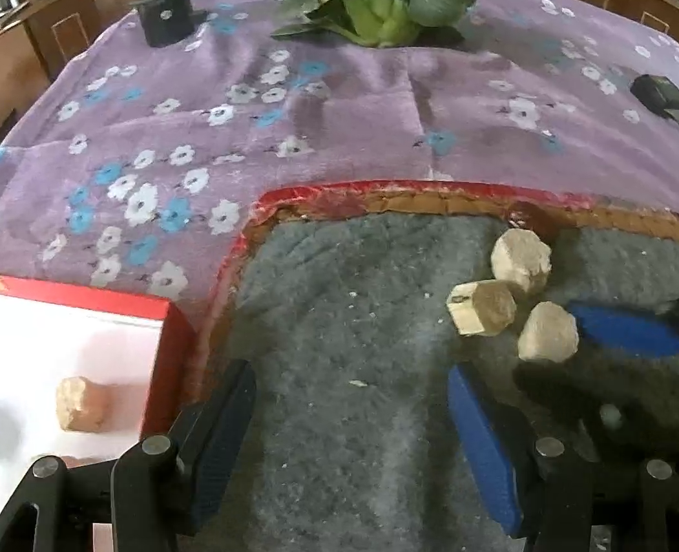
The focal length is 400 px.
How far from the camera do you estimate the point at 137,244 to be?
202mm

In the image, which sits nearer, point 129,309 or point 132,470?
point 132,470

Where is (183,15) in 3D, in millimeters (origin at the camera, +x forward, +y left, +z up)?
(328, 166, 271)

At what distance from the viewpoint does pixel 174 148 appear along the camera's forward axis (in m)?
0.24

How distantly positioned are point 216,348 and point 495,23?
41.6 centimetres

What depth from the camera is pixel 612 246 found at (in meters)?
0.18

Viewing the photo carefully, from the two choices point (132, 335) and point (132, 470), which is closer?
point (132, 470)

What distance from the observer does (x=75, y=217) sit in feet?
0.71

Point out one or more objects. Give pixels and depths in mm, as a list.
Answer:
- grey felt mat [356, 434]: 143 mm
- red tray [33, 298]: 171 mm
- purple floral cloth [291, 124]: 245 mm
- beige chunk [81, 402]: 137 mm

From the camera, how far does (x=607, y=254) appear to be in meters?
0.18

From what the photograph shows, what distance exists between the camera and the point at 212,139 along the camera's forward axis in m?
0.24

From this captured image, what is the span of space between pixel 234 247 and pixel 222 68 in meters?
0.20

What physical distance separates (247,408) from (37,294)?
148 millimetres

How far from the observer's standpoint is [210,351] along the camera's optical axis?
0.16 meters

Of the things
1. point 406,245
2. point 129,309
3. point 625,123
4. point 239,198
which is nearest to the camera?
point 129,309

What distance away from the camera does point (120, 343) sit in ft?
0.55

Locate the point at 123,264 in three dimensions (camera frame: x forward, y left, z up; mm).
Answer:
(195, 118, 6)

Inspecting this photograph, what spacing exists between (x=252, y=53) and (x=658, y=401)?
0.38m
